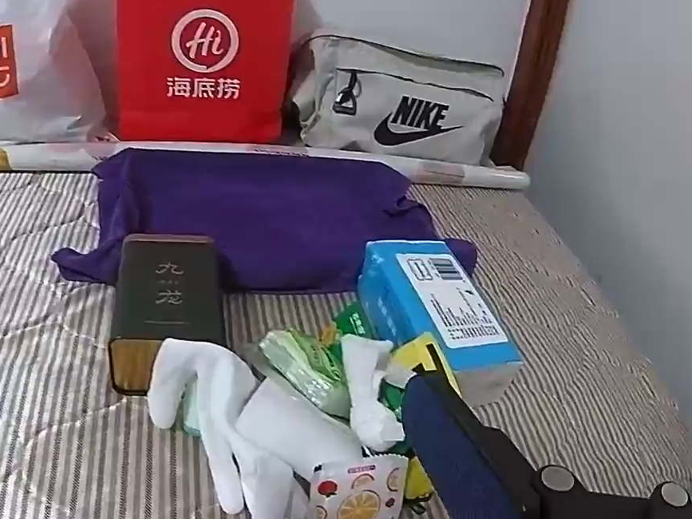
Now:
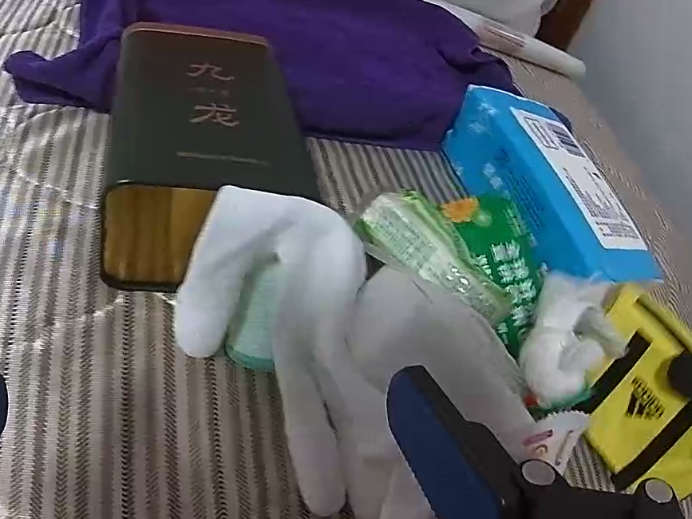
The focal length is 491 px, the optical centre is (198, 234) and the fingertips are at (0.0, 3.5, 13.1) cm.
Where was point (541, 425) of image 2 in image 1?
[364, 461]
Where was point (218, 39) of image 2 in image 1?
[178, 243]
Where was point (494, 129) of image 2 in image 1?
[380, 273]
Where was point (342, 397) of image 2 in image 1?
[237, 450]
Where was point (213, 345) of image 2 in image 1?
[169, 422]
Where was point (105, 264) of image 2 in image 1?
[115, 381]
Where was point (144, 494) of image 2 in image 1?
[132, 499]
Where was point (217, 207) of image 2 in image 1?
[161, 350]
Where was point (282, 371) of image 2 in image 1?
[204, 436]
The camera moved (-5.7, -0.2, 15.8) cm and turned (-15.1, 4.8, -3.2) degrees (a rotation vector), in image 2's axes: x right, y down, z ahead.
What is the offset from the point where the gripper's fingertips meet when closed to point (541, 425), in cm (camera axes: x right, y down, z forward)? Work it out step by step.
Match in image 1: (364, 461)
Lens distortion: too large to triangulate
Depth ≈ 13.8 cm
Right of the camera ≈ 12.6 cm
Down from the camera ≈ 7.0 cm
From the fingertips = (right, down, depth) - fingertips = (12.6, 7.0, 13.8) - (0.0, 3.5, 13.1) = (12.6, 3.5, 0.7) cm
Between the fingers? no
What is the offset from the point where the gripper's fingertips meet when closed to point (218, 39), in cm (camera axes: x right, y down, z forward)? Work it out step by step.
Match in image 1: (178, 243)
Lens distortion: small
With the camera's turn undone = (178, 243) rotated by (15.1, -4.8, 3.2) degrees = (138, 108)
Shift in x = 138 - 218 = -80 px
Pixels from centre = 138 - 198 = -60 px
Depth = (focal length × move right - pixels from centre × move ahead) / shift = (491 × (-5.7) - (-60) × 15.8) / (-80) = (-2798.7 - (-948)) / (-80) = -1850.7 / (-80) = 23.1 cm
Right of the camera ≈ 1.0 cm
Down from the camera ≈ -9.7 cm
From the fingertips = (right, down, depth) - fingertips = (1.0, -9.7, 23.1) - (0.0, 3.5, 13.1) = (1.0, -13.2, 10.0) cm
Between the fingers? no
